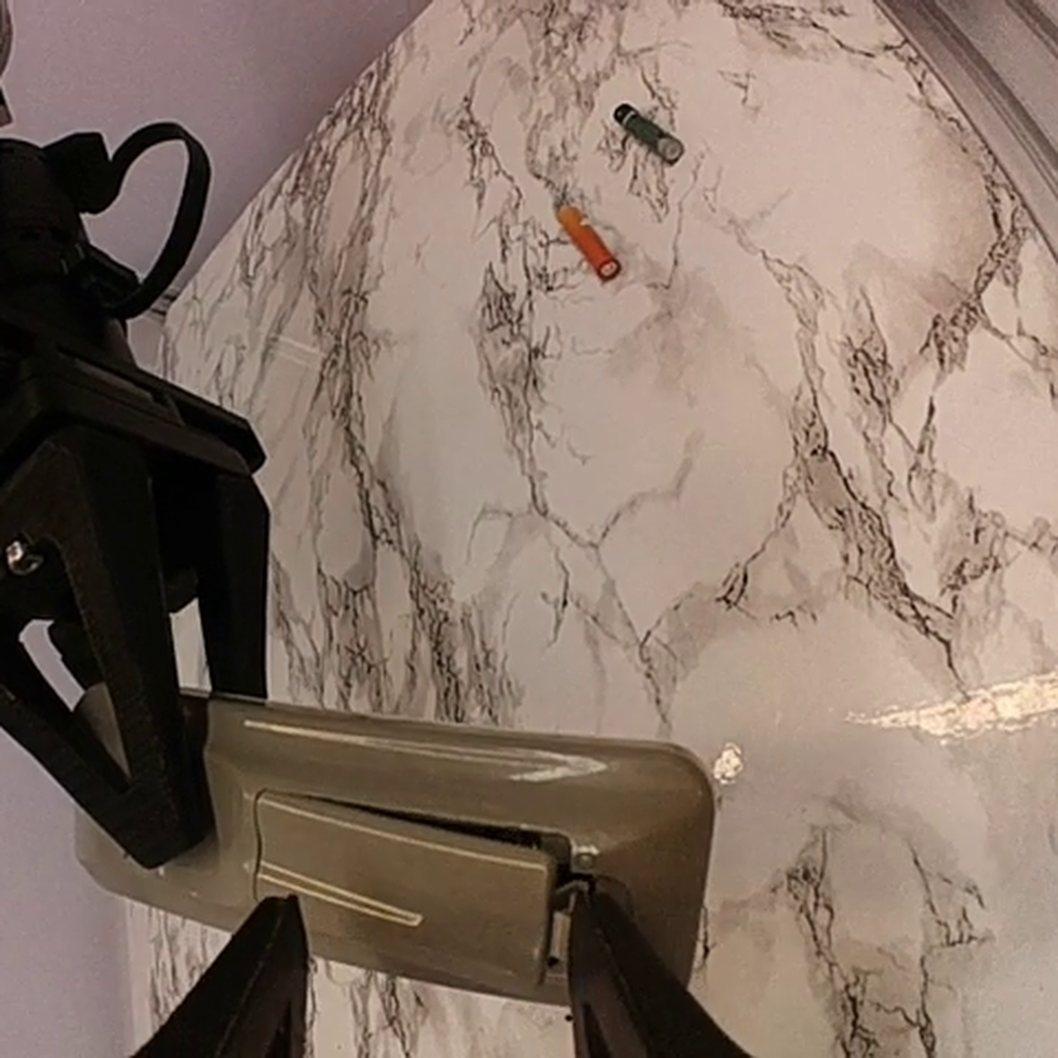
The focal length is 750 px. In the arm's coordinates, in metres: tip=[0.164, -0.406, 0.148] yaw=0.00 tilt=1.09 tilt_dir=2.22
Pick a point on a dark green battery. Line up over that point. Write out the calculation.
Dark green battery: pixel (662, 142)
Going straight down, the gripper lands at: (523, 917)
Gap right in the picture ≈ 0.002 m
Gap up in the picture ≈ 0.256 m
Picture right, in the arm's axes = (cos(yaw), sin(yaw)) = (cos(0.00), sin(0.00)) = (1.000, 0.000)
Picture up, in the arm's axes = (-sin(yaw), cos(yaw)) = (0.000, 1.000)
Move = gap right · picture right + gap up · picture up = 0.002 · (1.000, 0.000) + 0.256 · (0.000, 1.000) = (0.002, 0.256) m
Target = tip + move = (0.164, -0.406) + (0.002, 0.256) = (0.166, -0.150) m
Length of the move = √(0.002² + 0.256²) = 0.256 m
Lined up already (within 0.02 m)? 0.256 ≥ 0.02, so no
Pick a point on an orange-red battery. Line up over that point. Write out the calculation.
Orange-red battery: pixel (598, 254)
Going straight down, the gripper lands at: (523, 917)
Gap right in the picture ≈ -0.040 m (measured in the arm's xy plane; from this camera angle, the point appears right of the landing spot)
Gap up in the picture ≈ 0.220 m
Picture right, in the arm's axes = (cos(yaw), sin(yaw)) = (cos(0.00), sin(0.00)) = (1.000, 0.000)
Picture up, in the arm's axes = (-sin(yaw), cos(yaw)) = (0.000, 1.000)
Move = gap right · picture right + gap up · picture up = -0.040 · (1.000, 0.000) + 0.220 · (0.000, 1.000) = (-0.040, 0.220) m
Target = tip + move = (0.164, -0.406) + (-0.040, 0.220) = (0.124, -0.186) m
Length of the move = √((-0.040)² + 0.220²) = 0.224 m
Lined up already (within 0.02 m)? 0.224 ≥ 0.02, so no
